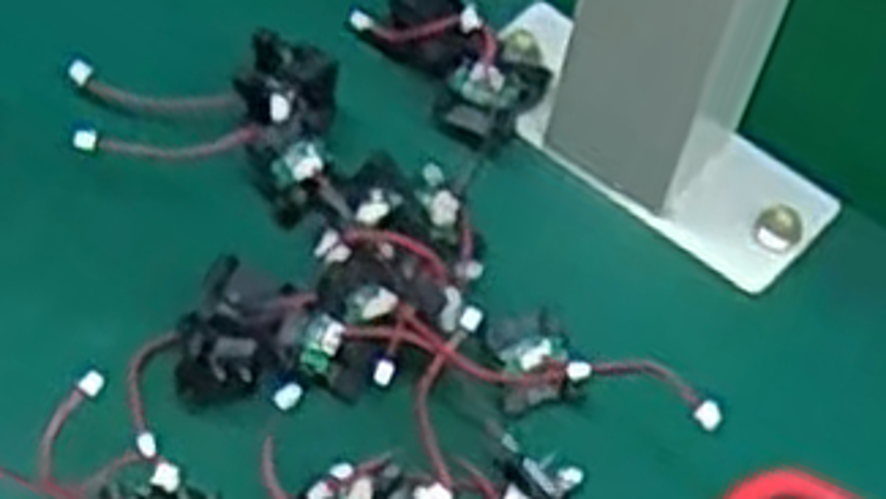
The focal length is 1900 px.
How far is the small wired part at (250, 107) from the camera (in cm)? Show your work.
Opposite edges: (68, 62), (322, 151)
Real size ≈ 6.8 cm
Size in the image = √((322 − 68)² + (151 − 62)²) = 269 px
Depth = focal length × real size / size in the image = 1900 × 6.8 / 269 = 48.0 cm
